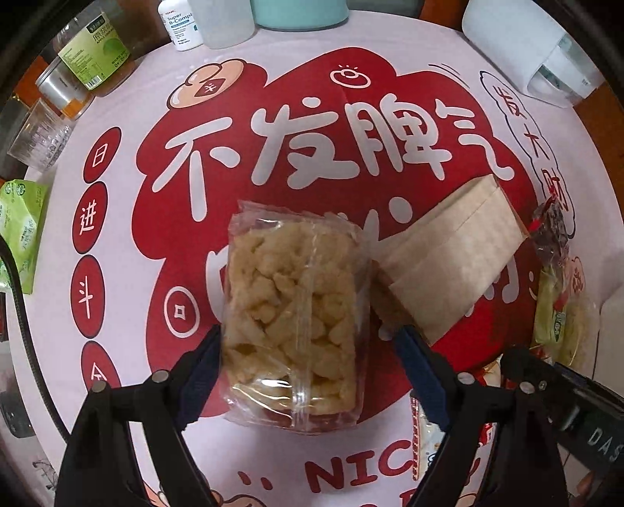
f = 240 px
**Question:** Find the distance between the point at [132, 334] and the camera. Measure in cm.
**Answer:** The camera depth at the point at [132, 334] is 12.0 cm.

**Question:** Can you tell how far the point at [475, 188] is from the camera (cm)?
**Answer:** From the lens, the point at [475, 188] is about 11.9 cm away.

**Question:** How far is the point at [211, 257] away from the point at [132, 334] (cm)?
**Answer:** From the point at [211, 257] to the point at [132, 334] it is 7.8 cm.

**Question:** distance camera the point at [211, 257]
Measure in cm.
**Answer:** The camera depth at the point at [211, 257] is 12.7 cm.

